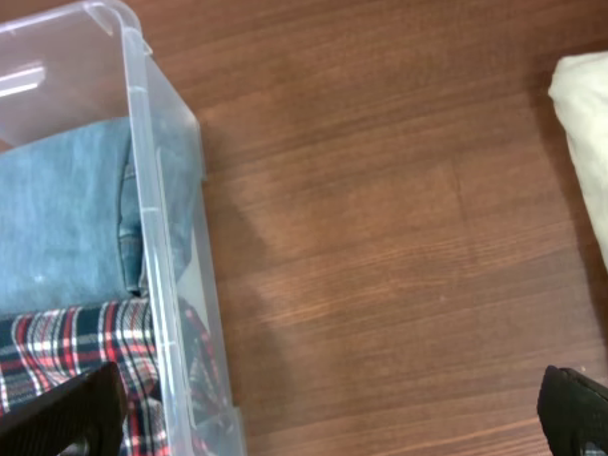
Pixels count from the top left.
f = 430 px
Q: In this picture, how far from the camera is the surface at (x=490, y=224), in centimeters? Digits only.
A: 35.4
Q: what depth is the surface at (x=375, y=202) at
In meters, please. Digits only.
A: 0.378
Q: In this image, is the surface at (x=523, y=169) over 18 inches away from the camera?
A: No.
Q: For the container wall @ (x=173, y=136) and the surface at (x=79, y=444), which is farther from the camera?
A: container wall @ (x=173, y=136)
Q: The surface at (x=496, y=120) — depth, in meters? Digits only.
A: 0.369
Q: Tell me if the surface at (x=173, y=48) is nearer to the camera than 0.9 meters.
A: Yes.
